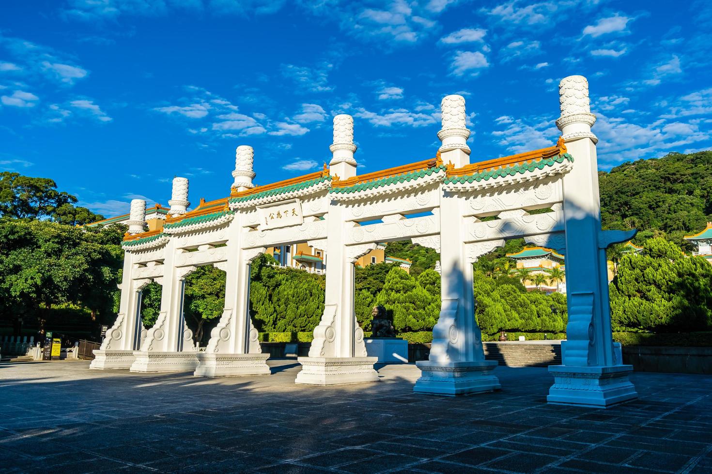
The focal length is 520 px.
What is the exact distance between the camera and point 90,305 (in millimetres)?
22922

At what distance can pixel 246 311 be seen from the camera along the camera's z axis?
14.4 metres

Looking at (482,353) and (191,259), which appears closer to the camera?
(482,353)

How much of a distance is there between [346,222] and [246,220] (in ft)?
11.7

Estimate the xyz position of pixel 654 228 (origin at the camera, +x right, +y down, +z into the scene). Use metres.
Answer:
(35.46, -1.07, 61.38)

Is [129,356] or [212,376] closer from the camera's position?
[212,376]

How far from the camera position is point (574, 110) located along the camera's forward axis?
373 inches

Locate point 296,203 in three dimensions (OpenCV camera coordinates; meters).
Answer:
(-1.54, -0.87, 13.31)

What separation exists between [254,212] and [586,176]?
8689 mm

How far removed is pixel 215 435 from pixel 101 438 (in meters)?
1.13

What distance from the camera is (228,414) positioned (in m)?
6.93

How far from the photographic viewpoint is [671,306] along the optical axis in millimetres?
19219

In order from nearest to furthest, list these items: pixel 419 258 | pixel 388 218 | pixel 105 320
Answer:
pixel 388 218 < pixel 105 320 < pixel 419 258

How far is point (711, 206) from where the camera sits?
211ft

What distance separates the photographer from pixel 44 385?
11000 millimetres

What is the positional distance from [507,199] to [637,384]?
5649 mm

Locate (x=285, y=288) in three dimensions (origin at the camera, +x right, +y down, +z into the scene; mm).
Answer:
(-4397, 3188, 32188)

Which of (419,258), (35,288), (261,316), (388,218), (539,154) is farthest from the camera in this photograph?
(419,258)

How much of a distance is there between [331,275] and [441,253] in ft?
9.71

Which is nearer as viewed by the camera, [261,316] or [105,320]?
[105,320]

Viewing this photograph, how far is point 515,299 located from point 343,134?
88.9 ft

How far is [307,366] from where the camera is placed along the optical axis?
11430 millimetres

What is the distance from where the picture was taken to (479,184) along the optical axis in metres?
10.1
